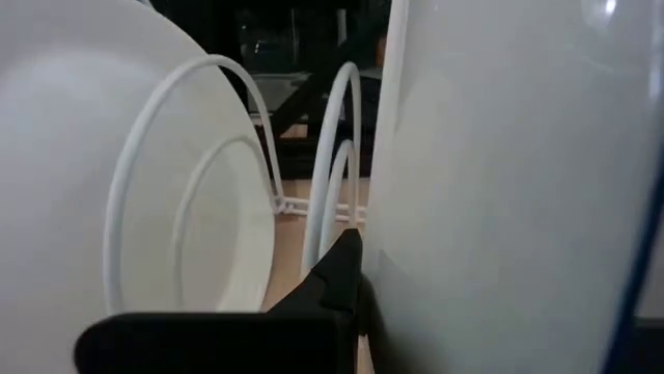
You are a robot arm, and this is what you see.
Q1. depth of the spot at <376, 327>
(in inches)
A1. 3.1 inches.

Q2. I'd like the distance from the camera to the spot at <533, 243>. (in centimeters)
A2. 5.2 centimeters.

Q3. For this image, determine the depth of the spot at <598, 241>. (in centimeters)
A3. 4.8 centimeters.

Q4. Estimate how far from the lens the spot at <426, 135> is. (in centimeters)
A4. 6.8 centimeters.

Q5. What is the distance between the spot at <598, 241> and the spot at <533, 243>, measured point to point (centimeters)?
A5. 0.8 centimeters.

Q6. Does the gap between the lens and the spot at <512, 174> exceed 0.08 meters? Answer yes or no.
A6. No.

